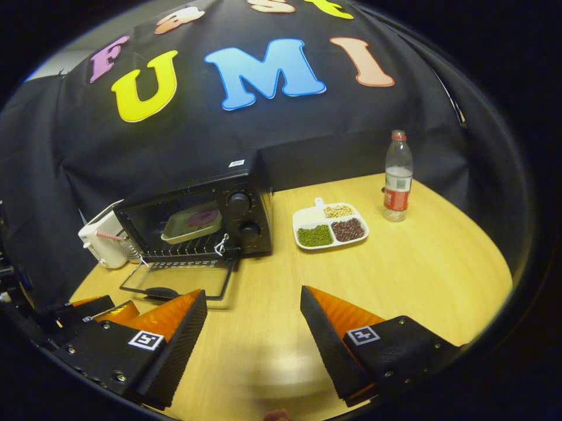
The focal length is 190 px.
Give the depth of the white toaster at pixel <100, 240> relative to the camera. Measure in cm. 33.2 cm
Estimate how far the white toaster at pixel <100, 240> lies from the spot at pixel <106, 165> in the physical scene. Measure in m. 0.409 m
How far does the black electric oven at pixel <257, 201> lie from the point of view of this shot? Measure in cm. 31.1 cm
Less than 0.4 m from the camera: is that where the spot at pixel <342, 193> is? no
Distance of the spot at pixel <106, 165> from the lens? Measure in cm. 49.3 cm
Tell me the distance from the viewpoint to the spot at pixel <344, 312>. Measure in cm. 10.1 cm
